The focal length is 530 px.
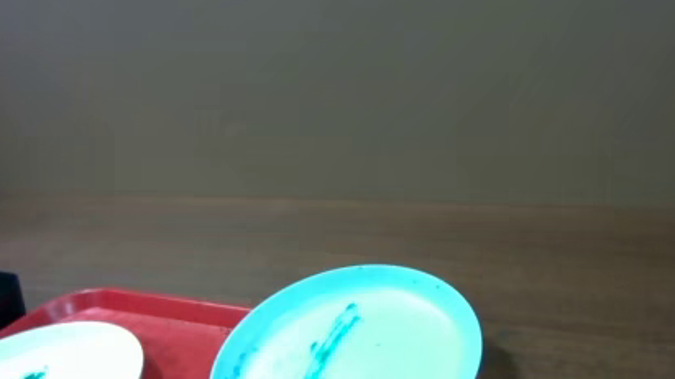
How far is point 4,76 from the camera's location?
0.848 metres

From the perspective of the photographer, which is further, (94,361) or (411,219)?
(411,219)

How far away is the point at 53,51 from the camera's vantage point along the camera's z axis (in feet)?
2.601

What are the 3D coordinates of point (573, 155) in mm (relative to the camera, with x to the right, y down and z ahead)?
(260, -38, 561)

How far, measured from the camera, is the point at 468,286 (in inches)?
18.28

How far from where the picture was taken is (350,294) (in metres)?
0.428

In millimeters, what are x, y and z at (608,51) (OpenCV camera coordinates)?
(271, -138, 511)

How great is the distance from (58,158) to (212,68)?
13.25 inches

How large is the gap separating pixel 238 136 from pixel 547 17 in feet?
1.337

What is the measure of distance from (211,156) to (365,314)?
421mm

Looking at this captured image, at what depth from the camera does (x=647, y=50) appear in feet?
1.627

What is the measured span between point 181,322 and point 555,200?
1.358 ft

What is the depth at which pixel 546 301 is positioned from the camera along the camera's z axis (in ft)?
1.391

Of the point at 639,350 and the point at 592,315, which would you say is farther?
the point at 592,315

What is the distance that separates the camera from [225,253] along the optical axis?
0.603 meters

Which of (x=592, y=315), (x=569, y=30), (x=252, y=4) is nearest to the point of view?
(x=592, y=315)

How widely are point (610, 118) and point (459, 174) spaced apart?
17.6 centimetres

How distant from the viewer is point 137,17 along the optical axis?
0.716 metres

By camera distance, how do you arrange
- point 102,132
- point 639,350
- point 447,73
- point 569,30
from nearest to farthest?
point 639,350 → point 569,30 → point 447,73 → point 102,132

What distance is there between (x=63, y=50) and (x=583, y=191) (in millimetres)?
708

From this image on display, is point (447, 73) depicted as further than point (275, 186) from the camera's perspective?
No

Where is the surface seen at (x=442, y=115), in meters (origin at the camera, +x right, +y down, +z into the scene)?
(0.121, -0.084, 0.604)

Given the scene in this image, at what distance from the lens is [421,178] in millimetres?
644
